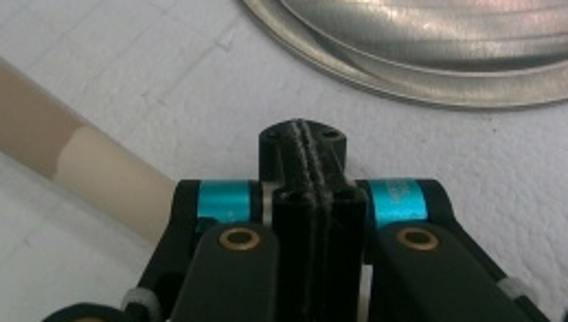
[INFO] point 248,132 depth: 12.1 cm
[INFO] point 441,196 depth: 7.9 cm
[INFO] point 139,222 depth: 10.5 cm
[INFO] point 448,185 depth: 11.4 cm
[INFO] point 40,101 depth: 11.7 cm
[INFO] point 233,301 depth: 5.6 cm
